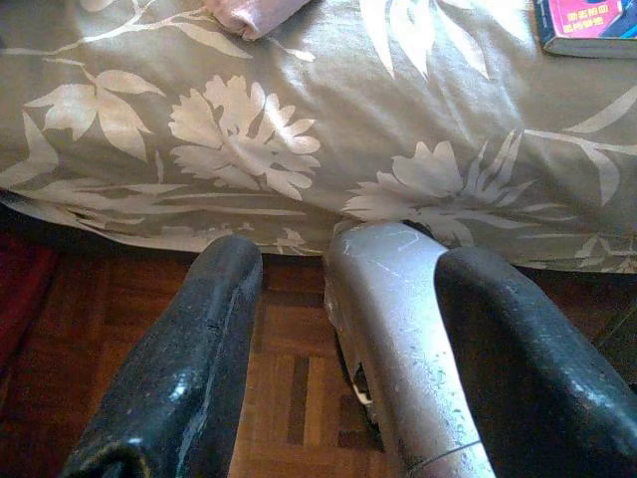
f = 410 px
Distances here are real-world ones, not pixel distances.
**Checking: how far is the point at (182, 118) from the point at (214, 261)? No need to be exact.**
0.22 meters

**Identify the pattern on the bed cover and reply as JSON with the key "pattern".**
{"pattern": "floral"}

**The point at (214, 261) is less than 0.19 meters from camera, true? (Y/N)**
Y

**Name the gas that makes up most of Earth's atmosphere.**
Nitrogen makes up most of Earth's atmosphere.

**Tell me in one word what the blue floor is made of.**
Wood (brown)

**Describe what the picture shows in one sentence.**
Dark gripper fingers and a scuffed silver part point toward a fabric-covered surface, with a pink item and a book on top and a reddish-brown floor below.

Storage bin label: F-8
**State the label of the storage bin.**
The storage bin is labelled F-8.

